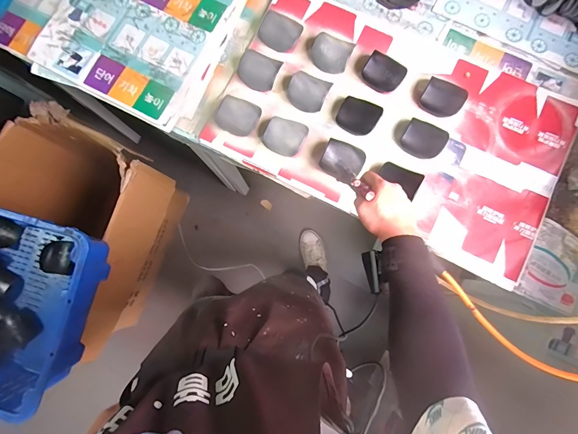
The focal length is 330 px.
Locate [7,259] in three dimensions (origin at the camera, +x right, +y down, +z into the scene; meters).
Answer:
(-0.814, 0.124, 0.942)

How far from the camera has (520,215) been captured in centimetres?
74.8

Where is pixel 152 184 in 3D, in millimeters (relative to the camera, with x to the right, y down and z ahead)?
(-434, -104, 1034)

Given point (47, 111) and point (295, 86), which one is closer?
point (295, 86)

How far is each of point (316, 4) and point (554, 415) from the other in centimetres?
107.8

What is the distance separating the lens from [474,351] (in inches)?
33.51

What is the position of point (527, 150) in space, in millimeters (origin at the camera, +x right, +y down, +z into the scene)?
(566, -158, 776)

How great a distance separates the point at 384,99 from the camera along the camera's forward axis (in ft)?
2.592

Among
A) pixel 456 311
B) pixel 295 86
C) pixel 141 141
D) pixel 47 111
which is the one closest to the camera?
pixel 295 86

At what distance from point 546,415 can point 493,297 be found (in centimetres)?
35.3

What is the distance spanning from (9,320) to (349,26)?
120.1 cm

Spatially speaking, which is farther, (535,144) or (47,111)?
(47,111)

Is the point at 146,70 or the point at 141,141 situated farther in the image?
the point at 141,141

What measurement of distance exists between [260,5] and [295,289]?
0.727 m

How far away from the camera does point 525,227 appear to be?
74.3 cm

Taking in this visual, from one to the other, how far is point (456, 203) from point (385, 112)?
0.886 feet

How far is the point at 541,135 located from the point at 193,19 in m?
0.915

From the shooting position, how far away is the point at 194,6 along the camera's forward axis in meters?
0.850

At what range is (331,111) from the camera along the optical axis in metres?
0.791

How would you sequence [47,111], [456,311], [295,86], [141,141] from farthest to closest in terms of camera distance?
[141,141]
[47,111]
[456,311]
[295,86]

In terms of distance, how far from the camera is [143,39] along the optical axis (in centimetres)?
84.3

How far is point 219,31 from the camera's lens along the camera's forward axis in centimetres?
83.5

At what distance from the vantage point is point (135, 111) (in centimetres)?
80.6
